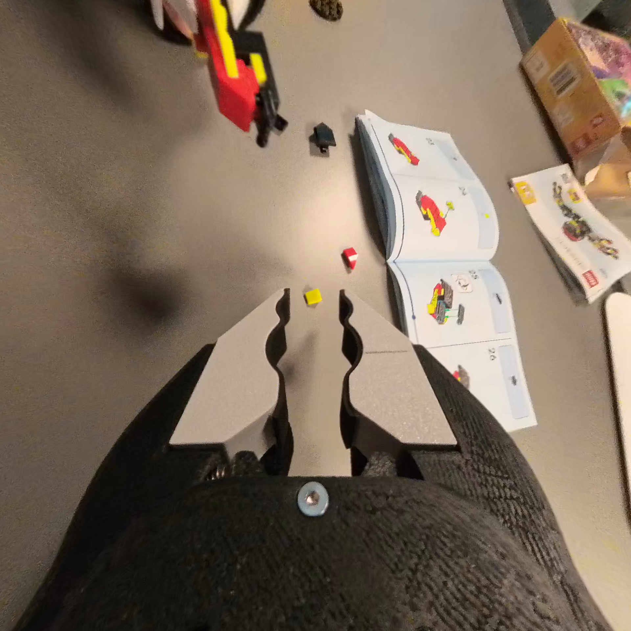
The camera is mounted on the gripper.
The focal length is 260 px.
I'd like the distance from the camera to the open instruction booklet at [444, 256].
approx. 8.3 in
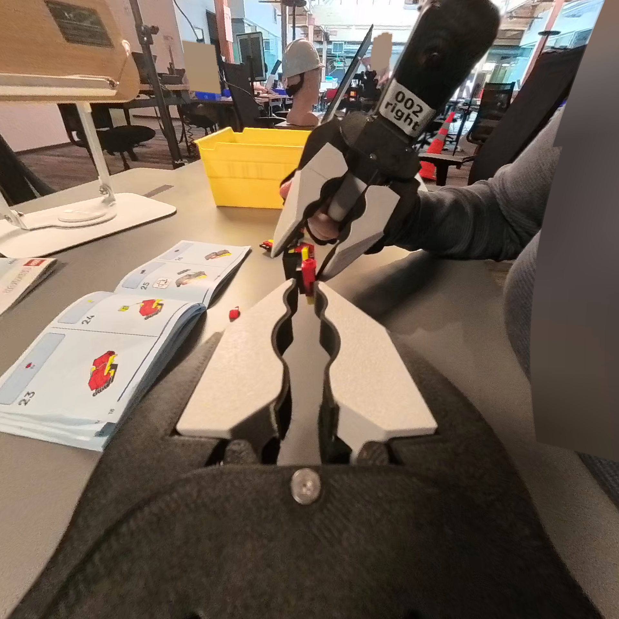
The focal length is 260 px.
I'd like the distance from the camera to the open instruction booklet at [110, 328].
approx. 8.1 in
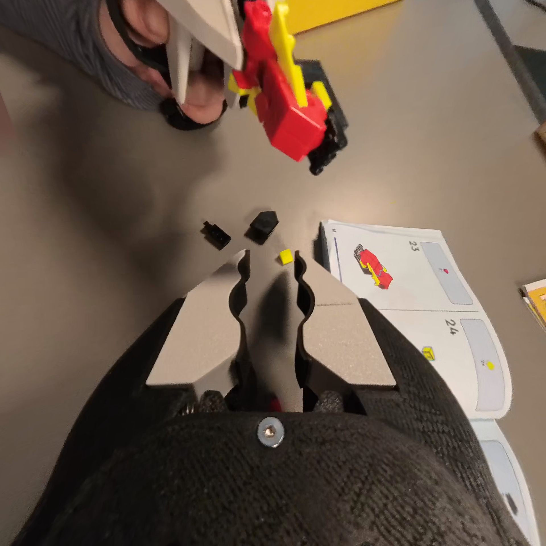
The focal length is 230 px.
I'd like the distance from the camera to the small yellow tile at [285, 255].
approx. 6.5 in
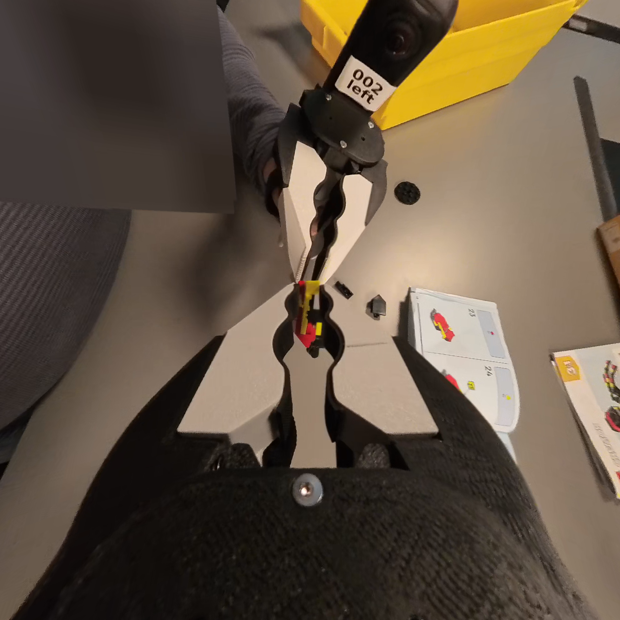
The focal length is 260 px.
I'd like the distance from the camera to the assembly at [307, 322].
approx. 6.1 in
